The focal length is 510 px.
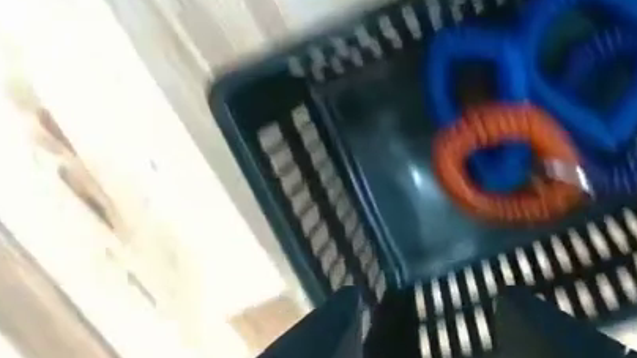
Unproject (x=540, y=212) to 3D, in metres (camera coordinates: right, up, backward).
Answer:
(0.080, -0.012, -0.175)

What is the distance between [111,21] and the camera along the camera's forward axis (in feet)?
0.64

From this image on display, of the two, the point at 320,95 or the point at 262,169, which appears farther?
the point at 320,95

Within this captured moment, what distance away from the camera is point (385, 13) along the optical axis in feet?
0.41

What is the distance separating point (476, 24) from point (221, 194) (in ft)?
0.38

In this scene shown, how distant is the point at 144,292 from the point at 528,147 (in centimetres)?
16.8

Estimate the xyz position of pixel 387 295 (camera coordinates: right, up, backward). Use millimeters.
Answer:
(26, -44, -188)

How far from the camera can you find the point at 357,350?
0.09 meters

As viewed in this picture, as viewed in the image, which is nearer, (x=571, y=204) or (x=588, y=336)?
(x=588, y=336)

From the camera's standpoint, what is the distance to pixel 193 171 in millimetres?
207

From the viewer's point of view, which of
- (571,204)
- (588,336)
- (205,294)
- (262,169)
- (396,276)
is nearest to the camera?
(588,336)

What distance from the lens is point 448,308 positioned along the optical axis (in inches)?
7.04

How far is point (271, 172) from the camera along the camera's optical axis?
15.0cm

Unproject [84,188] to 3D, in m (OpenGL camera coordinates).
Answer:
(-0.092, -0.004, -0.217)

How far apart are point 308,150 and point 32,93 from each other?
111mm

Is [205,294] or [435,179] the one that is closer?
[435,179]

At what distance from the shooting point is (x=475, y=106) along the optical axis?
164 millimetres

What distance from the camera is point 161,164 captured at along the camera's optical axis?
8.21 inches

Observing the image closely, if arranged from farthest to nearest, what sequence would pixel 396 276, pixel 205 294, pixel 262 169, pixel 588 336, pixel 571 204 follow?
pixel 205 294 > pixel 396 276 > pixel 571 204 > pixel 262 169 > pixel 588 336

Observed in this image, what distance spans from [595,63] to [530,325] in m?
0.11

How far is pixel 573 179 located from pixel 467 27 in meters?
0.06

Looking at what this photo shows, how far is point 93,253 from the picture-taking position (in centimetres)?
22.6

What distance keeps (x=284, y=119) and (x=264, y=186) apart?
2.7cm
